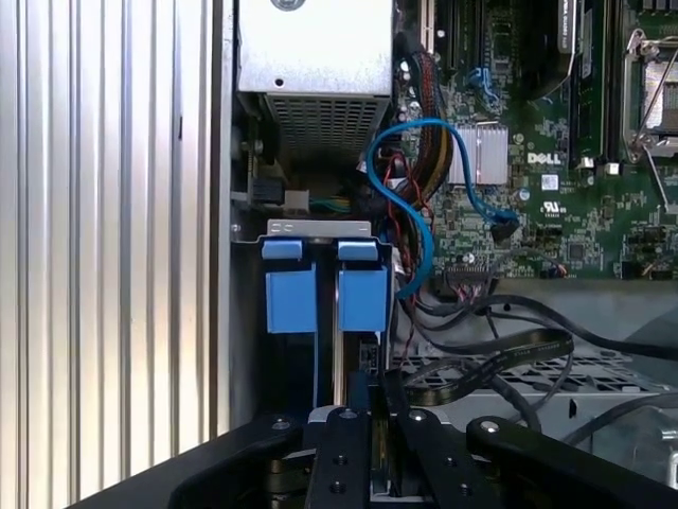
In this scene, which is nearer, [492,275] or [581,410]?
[581,410]

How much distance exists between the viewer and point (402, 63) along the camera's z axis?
0.874 ft

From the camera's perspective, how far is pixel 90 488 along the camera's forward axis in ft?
1.053

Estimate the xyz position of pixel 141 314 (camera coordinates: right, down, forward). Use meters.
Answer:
(-0.152, 0.042, 0.323)

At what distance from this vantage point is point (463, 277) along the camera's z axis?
1.040 feet

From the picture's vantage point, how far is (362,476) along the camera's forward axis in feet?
0.265

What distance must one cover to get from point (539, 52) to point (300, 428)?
0.923ft

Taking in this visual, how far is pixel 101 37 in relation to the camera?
1.052 feet

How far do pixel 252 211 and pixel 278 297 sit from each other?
0.154 ft

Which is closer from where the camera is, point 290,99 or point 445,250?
point 290,99

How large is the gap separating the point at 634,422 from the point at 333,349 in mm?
160

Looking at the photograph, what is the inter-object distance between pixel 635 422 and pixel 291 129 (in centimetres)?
23.1

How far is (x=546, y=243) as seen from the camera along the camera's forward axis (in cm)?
32.5

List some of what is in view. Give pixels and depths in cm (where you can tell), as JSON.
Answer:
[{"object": "disk", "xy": [337, 351], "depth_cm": 18.7}, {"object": "blue cable", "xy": [408, 203]}]

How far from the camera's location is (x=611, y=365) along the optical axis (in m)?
0.301

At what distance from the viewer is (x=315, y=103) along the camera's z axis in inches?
7.03

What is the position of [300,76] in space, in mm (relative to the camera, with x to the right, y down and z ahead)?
(-15, -73, 167)

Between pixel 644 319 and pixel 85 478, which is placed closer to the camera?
pixel 85 478
